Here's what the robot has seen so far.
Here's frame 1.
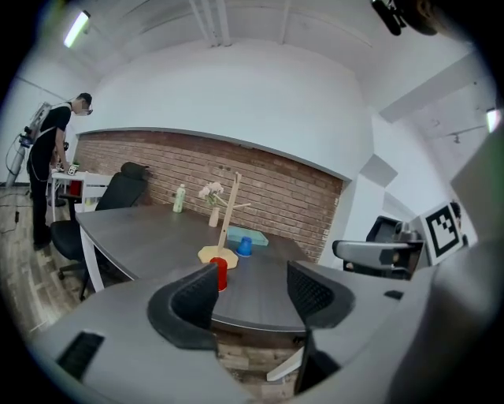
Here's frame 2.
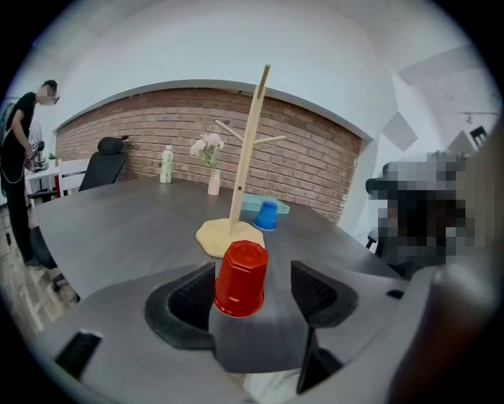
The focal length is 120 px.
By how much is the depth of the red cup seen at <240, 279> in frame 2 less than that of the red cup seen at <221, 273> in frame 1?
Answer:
17.9 centimetres.
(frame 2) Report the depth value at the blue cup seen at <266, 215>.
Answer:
35.5 centimetres.
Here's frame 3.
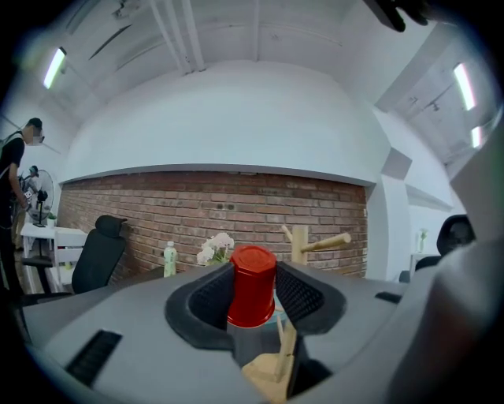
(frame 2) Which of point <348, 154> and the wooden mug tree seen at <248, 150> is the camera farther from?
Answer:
Point <348, 154>.
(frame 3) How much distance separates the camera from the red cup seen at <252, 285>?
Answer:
10.3 centimetres.
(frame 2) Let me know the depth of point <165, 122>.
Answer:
67.6 centimetres.
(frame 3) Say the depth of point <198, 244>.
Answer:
69.5 centimetres.
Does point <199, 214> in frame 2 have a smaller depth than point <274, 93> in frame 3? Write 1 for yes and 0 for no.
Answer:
1
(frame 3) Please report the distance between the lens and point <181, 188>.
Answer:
77.3 centimetres.
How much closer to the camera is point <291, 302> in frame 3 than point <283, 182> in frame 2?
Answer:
74.1 centimetres.
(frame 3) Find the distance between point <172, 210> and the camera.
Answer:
74.0 centimetres.
